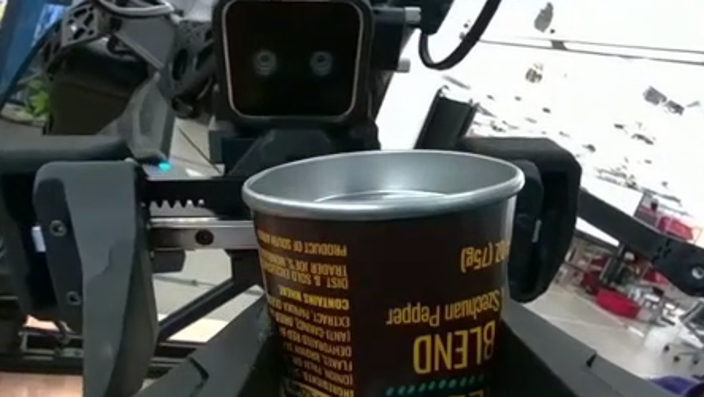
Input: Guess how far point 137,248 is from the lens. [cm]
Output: 13.4 centimeters.
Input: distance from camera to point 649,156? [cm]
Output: 399.2 centimeters.
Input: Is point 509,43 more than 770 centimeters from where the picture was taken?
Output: Nope.
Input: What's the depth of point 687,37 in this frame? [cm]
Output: 358.5 centimeters.
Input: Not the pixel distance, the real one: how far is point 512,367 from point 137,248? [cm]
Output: 9.9 centimeters.
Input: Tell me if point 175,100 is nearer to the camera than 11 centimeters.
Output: Nope.
